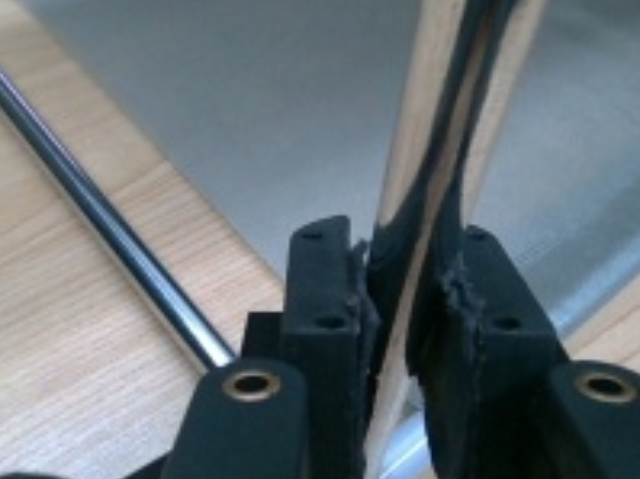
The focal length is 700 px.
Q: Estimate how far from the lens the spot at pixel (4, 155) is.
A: Depth: 21.3 cm.
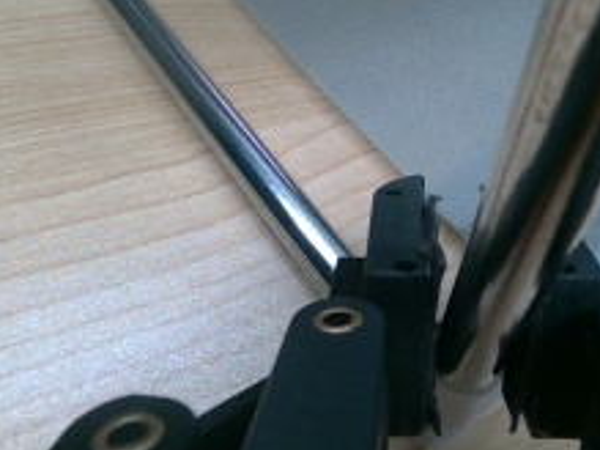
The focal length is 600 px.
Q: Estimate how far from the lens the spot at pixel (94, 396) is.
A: Depth: 11.3 cm.
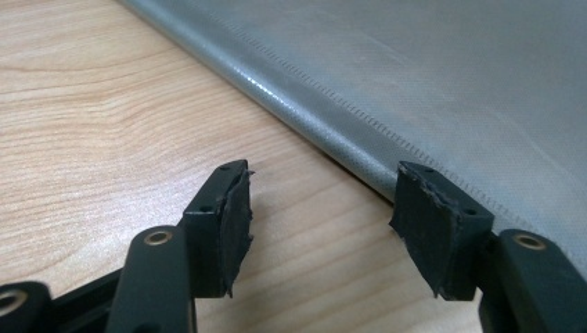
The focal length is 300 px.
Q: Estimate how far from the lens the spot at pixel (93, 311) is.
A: Depth: 6.0 cm.
